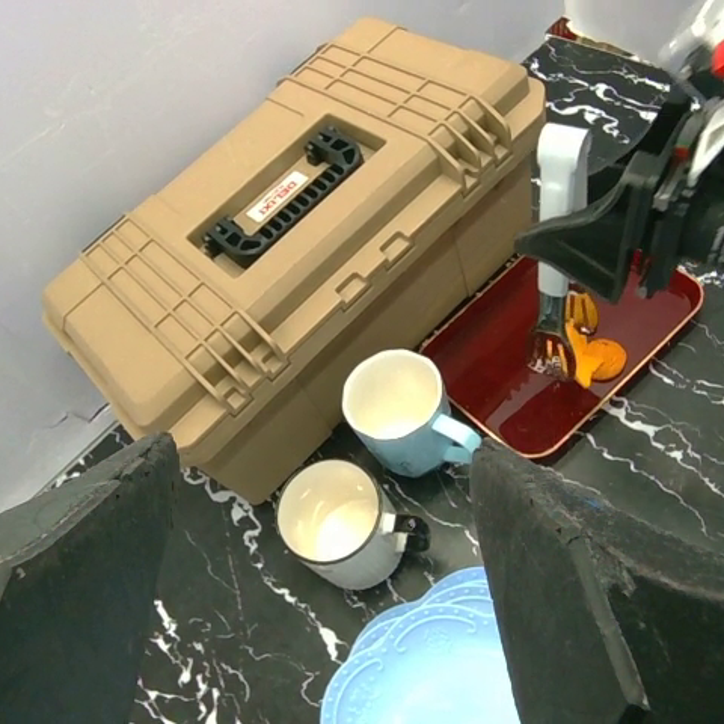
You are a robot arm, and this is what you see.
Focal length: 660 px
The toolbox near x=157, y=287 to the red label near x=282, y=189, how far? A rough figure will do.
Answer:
Close to 137 mm.
